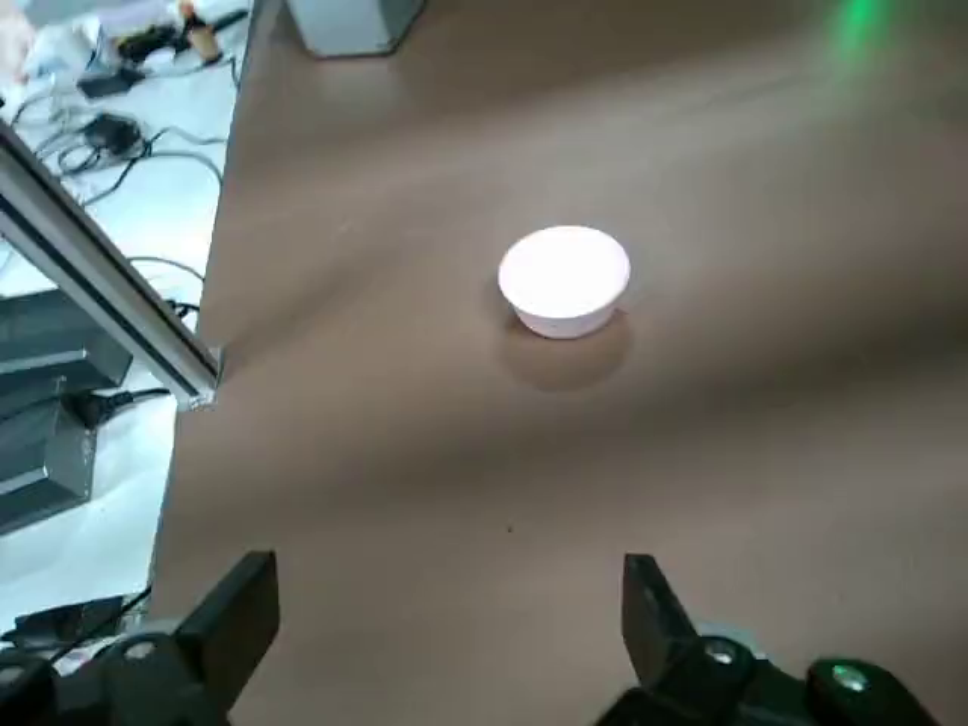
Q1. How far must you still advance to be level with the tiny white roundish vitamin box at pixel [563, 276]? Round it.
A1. Roughly 41 centimetres ahead of the tips.

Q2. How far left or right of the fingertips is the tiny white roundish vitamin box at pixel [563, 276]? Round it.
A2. About 7 centimetres right.

